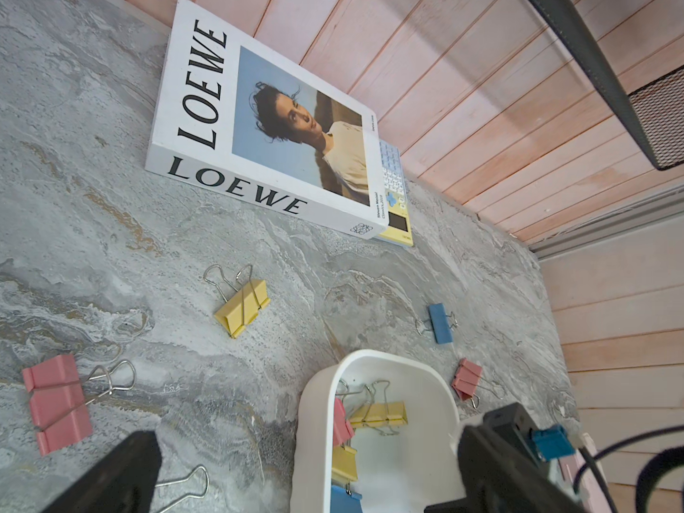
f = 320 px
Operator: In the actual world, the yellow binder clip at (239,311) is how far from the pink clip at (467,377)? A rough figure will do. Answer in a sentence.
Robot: Measured point to point, the yellow binder clip at (239,311) and the pink clip at (467,377) are 327 mm apart.
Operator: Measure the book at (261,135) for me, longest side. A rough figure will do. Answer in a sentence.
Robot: The overall length of the book at (261,135) works out to 263 mm.
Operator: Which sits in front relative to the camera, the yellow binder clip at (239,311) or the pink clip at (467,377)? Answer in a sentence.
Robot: The yellow binder clip at (239,311) and the pink clip at (467,377) differ in depth, and the closer of them is the yellow binder clip.
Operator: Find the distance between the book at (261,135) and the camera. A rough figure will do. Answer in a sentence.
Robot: The scene depth at the book at (261,135) is 319 mm.
